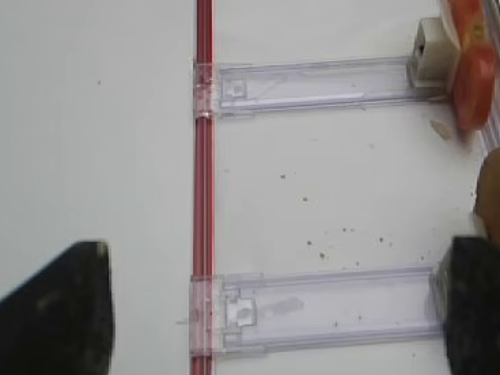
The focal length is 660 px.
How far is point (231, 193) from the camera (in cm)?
36.9
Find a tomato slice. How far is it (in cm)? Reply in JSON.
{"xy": [478, 64], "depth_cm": 34.3}
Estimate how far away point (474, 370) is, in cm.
10.6
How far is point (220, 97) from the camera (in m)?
0.405
